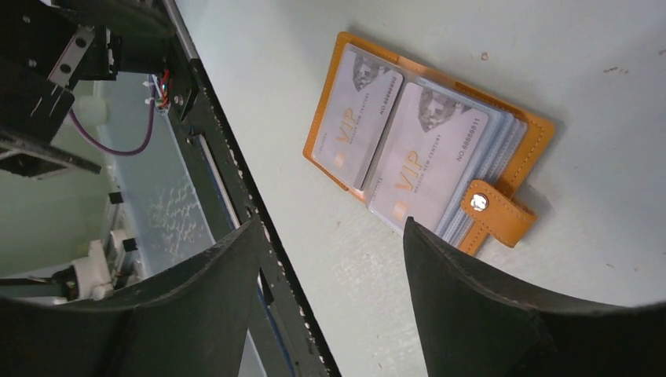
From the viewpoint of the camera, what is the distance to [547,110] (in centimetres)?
16.5

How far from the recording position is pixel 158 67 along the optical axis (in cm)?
45.8

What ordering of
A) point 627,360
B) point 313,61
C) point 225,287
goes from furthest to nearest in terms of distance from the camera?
point 313,61, point 225,287, point 627,360

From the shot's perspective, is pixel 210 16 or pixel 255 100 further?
pixel 210 16

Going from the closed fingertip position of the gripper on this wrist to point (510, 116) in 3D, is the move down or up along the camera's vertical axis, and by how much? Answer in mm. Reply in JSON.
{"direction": "up", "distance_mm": 53}

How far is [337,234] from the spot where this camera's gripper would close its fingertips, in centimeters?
13.8

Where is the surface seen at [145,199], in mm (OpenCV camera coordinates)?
(-369, 22, 653)

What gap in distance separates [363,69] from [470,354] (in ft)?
0.64

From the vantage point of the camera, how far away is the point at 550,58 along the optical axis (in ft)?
0.53

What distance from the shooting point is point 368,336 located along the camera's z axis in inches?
10.84

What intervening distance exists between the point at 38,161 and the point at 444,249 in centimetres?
24.0

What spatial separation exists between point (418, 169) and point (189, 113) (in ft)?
1.19

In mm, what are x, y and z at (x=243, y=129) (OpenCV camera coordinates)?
(-101, -65, 370)

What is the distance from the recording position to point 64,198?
4.916 feet

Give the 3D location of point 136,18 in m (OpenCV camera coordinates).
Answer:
(-0.113, -0.096, 0.189)

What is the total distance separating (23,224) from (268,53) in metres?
1.75

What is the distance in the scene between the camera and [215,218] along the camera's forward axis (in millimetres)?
437

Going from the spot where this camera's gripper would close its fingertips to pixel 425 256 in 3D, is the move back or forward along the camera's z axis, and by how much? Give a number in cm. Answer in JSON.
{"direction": "back", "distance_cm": 3.5}

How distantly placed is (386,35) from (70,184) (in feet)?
5.69

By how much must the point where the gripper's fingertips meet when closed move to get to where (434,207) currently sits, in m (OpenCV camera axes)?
(0.060, -0.006, 0.051)

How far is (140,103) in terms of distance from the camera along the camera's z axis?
1.971ft

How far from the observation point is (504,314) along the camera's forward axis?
0.06 metres

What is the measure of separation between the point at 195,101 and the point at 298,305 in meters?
0.29

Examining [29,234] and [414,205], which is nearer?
[414,205]

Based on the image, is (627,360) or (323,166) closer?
(627,360)

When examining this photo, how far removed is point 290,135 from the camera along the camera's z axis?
0.31 metres

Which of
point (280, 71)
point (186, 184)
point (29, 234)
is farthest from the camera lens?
point (29, 234)
